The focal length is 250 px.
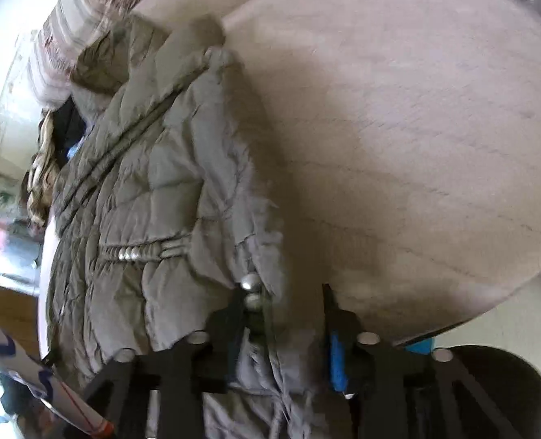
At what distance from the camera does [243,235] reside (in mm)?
123

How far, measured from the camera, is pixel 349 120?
0.463ft

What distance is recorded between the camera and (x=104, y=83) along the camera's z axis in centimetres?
45.0

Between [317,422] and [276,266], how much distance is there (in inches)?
2.54

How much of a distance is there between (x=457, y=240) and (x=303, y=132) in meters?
0.11

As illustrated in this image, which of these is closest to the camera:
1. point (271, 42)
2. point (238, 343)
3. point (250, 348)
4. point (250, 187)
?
point (238, 343)

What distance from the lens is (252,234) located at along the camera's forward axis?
4.46 inches

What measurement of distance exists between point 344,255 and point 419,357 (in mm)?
63

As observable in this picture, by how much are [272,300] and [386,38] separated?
0.21 metres

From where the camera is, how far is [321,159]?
143 millimetres

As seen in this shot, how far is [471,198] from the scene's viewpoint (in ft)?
0.29

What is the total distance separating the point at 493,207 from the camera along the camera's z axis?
0.269ft

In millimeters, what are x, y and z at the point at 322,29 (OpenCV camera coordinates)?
(50, -197, 198)

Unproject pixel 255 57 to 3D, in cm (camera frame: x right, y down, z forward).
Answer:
(-1.8, -18.0, 23.7)

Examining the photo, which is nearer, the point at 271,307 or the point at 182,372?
the point at 182,372

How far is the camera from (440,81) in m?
0.11

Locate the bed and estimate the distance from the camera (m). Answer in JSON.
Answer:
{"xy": [428, 128], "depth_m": 0.111}

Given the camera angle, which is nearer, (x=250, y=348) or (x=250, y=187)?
(x=250, y=348)

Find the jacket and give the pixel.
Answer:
(156, 188)
